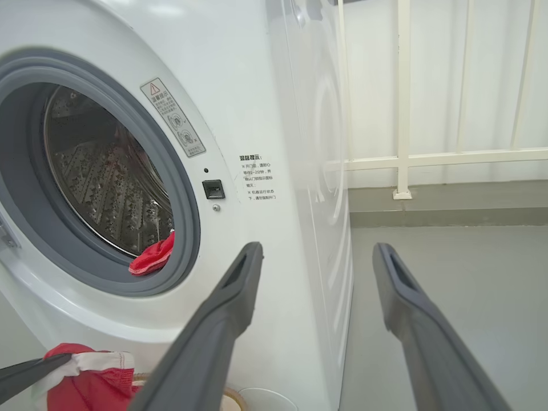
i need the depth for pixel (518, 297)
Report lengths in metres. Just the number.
0.60
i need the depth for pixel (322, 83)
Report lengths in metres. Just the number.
0.36
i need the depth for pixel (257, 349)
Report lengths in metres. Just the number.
0.38
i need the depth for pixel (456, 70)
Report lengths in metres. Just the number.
0.84
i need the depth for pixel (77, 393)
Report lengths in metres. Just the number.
0.30
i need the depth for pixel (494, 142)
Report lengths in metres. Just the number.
0.90
